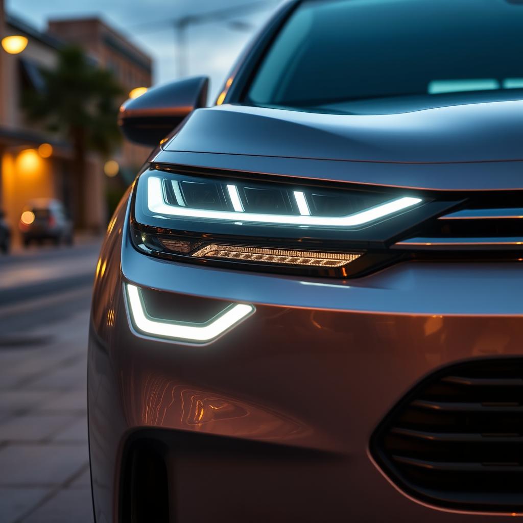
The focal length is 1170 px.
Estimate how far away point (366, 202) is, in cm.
187.6
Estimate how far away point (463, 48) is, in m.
2.536
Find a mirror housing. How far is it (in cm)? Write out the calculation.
Position in the image: (161, 110)
Opposite edges: (122, 132), (208, 82)
Size in pixels = √((208 − 122)² + (132 − 82)²) = 99 px
Physical size ≈ 20.6 cm
Distance = focal length × physical size ÷ size in pixels = 1170 × 20.6 ÷ 99 = 243.5 cm
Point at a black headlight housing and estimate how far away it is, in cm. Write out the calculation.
Position in the image: (268, 222)
Opposite edges: (132, 214), (435, 210)
Size in pixels = √((435 − 132)² + (214 − 210)²) = 303 px
Physical size ≈ 49.0 cm
Distance = focal length × physical size ÷ size in pixels = 1170 × 49.0 ÷ 303 = 189.2 cm
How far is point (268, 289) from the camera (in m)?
1.842
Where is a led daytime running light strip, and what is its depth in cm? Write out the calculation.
Position in the image: (277, 220)
Opposite edges: (149, 205), (421, 201)
Size in pixels = √((421 − 149)² + (205 − 201)²) = 272 px
Physical size ≈ 43.9 cm
Distance = focal length × physical size ÷ size in pixels = 1170 × 43.9 ÷ 272 = 188.8 cm
